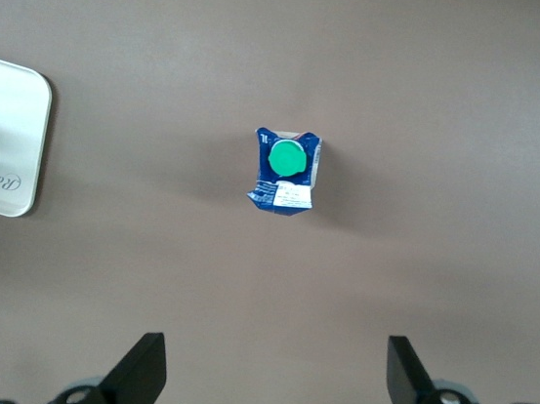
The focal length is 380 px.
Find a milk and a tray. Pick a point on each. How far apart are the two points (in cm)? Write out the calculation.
Milk: pixel (284, 169), depth ≈ 35.2 cm
Tray: pixel (15, 138), depth ≈ 54.9 cm
Offset in the image plane ≈ 41.2 cm
Depth offset = 54.9 - 35.2 = 19.7 cm
Total distance = √(offset in the image plane² + depth offset²) = √(41.2² + 19.7²) = 45.7 cm
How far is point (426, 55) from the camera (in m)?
0.51
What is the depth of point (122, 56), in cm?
53.0
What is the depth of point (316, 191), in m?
0.55
